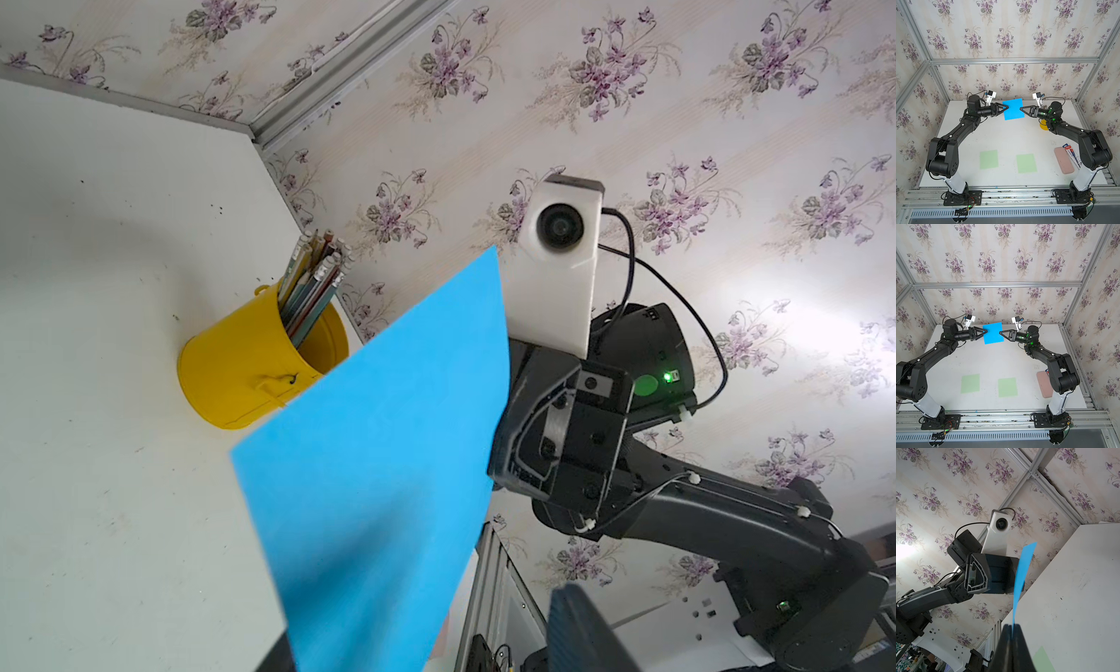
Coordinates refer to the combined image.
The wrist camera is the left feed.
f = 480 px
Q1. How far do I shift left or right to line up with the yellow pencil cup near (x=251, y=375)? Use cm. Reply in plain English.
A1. The lateral shift required before the jaws line up with the yellow pencil cup near (x=251, y=375) is 16.5 centimeters left.

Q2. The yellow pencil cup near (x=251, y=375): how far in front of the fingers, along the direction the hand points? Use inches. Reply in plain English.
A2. The axial distance from the jaws to the yellow pencil cup near (x=251, y=375) is 10.9 inches.

